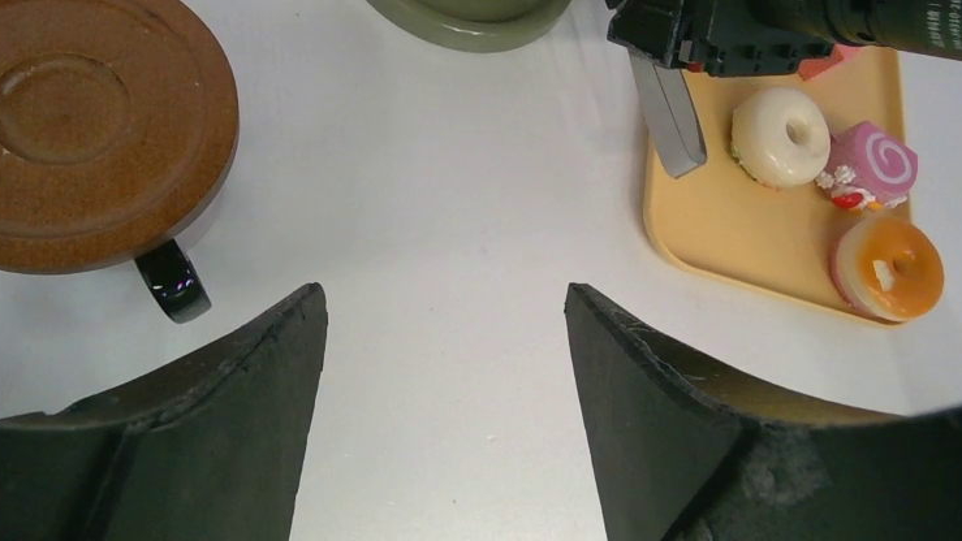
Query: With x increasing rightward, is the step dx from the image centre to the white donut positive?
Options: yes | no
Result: yes
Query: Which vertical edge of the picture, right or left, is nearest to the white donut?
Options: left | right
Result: right
